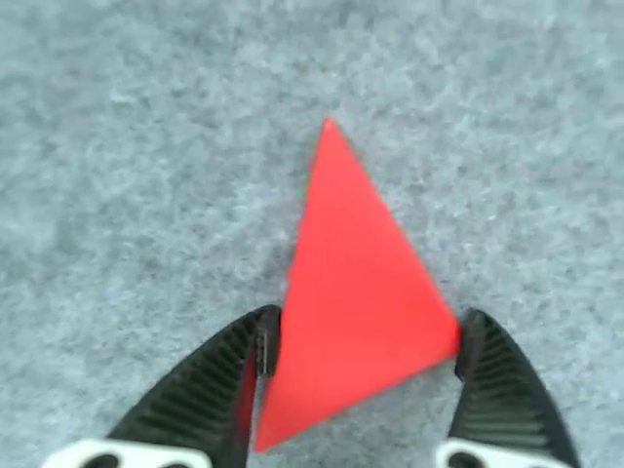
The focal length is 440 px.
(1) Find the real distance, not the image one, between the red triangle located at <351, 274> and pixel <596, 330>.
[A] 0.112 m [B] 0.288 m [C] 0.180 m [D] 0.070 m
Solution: D
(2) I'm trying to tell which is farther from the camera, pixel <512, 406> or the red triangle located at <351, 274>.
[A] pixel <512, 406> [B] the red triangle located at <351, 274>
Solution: B
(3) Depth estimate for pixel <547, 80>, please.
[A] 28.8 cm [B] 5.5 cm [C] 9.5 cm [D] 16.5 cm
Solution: C
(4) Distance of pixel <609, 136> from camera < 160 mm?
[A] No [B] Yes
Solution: B
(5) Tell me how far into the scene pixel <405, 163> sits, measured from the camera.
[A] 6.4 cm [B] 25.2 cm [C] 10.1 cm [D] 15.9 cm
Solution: C
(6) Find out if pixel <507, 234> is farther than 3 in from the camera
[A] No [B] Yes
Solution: B
